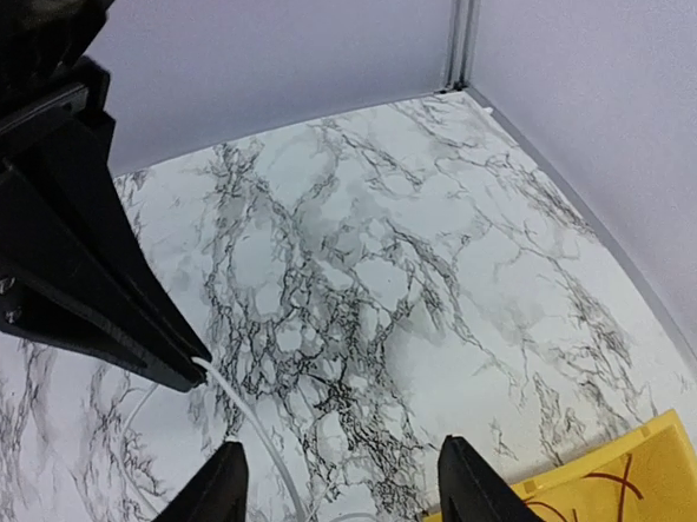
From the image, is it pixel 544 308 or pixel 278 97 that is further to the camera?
pixel 278 97

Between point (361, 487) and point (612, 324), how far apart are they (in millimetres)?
267

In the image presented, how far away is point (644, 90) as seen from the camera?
297 mm

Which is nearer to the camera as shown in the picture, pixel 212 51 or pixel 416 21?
pixel 212 51

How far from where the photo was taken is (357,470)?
0.266 metres

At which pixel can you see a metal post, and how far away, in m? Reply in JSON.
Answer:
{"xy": [462, 30], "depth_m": 0.526}

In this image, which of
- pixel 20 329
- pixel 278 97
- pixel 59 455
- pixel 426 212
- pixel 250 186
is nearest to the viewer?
pixel 20 329

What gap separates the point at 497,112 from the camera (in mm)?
534

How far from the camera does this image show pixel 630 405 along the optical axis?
0.277 meters

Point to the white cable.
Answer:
(255, 423)

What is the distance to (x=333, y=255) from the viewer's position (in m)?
0.381

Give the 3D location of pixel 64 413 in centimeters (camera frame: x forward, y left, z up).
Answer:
(28.4, 25.3, -13.7)

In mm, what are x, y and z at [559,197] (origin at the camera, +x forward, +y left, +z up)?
(419, -242, 72)

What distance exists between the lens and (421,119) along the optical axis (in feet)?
1.671

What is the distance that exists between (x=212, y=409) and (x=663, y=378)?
0.397m

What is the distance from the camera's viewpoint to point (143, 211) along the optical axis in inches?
16.82

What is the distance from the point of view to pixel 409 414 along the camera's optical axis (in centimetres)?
29.0

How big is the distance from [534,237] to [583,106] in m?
0.169

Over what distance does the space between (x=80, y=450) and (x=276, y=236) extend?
0.275 meters
